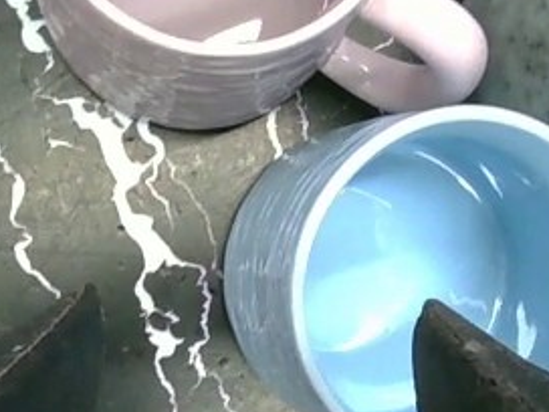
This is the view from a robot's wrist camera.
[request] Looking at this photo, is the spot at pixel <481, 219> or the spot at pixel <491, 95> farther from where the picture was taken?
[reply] The spot at pixel <481, 219>.
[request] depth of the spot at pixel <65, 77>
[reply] 25.9 centimetres.
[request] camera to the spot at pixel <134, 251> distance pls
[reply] 26.1 centimetres.
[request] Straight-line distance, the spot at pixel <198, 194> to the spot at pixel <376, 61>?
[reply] 7.3 centimetres.
